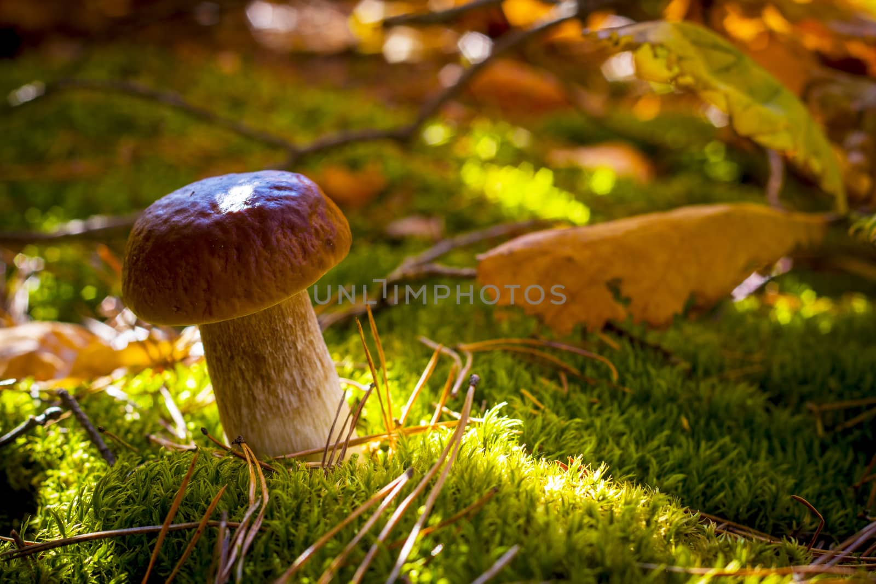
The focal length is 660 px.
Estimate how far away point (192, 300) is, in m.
0.18
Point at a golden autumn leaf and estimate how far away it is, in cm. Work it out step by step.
Location: (643, 264)
Endpoints: (483, 284), (822, 232)
Span in the image = √((822 − 483)² + (284 − 232)²) = 343 px
Actual span ≈ 12.8 cm
Depth = focal length × actual span ÷ span in the image = 660 × 12.8 ÷ 343 = 24.6 cm
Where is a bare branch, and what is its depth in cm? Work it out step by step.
Location: (430, 103)
Endpoints: (283, 166), (575, 14)
Span in the image = √((575 − 283)² + (166 − 14)²) = 329 px
Actual span ≈ 19.2 cm
Depth = focal length × actual span ÷ span in the image = 660 × 19.2 ÷ 329 = 38.5 cm
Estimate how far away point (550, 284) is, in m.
0.24
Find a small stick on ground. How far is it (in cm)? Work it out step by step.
Location: (375, 437)
Endpoints: (275, 458), (457, 421)
Span in the image = √((457 − 275)² + (458 − 421)²) = 186 px
Actual span ≈ 5.8 cm
Depth = focal length × actual span ÷ span in the image = 660 × 5.8 ÷ 186 = 20.6 cm
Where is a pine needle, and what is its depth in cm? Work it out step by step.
Location: (381, 359)
Endpoints: (367, 304), (393, 426)
Span in the image = √((393 − 367)² + (426 − 304)²) = 125 px
Actual span ≈ 4.2 cm
Depth = focal length × actual span ÷ span in the image = 660 × 4.2 ÷ 125 = 22.2 cm
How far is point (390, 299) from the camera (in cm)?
28.8
